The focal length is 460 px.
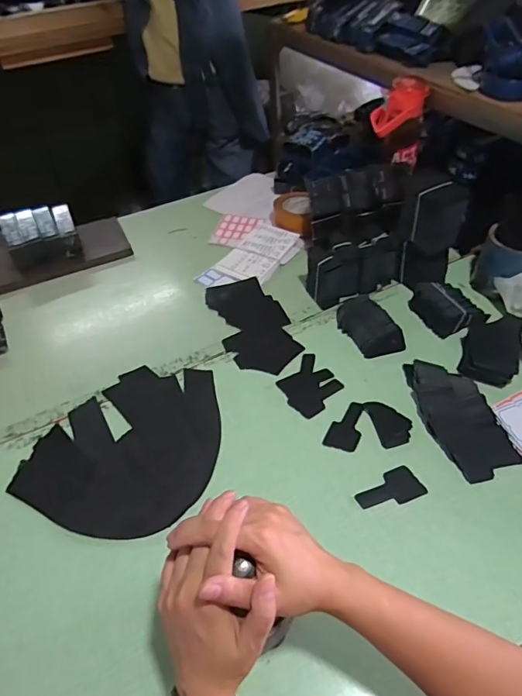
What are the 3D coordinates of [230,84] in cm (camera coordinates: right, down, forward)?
(-8.4, -72.5, 126.0)

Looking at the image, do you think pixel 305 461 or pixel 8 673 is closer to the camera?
pixel 8 673

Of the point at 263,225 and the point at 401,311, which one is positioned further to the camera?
the point at 263,225

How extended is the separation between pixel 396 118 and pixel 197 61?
637mm

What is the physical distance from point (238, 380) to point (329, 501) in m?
0.238

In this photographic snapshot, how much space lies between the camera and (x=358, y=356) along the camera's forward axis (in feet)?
2.443

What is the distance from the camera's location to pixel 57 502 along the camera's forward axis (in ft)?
1.964

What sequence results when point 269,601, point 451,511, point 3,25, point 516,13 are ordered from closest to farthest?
point 269,601
point 451,511
point 516,13
point 3,25

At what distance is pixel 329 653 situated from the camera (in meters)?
0.475

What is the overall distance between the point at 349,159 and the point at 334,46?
0.238 metres

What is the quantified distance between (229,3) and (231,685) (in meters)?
1.386

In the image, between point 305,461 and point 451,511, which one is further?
point 305,461

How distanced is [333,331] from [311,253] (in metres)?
0.150

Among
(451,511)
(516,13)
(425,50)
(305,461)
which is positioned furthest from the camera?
(425,50)

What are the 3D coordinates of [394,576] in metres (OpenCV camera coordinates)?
(0.153, 0.261, 0.523)

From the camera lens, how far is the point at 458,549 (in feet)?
1.762

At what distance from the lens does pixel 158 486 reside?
24.30 inches

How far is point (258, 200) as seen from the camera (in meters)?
1.110

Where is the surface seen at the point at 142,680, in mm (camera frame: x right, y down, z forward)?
(-122, 340, 468)

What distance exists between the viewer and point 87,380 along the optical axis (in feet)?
2.463

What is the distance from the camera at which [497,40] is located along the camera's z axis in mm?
740

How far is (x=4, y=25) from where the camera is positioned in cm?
114.3

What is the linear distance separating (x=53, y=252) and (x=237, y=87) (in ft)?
2.415
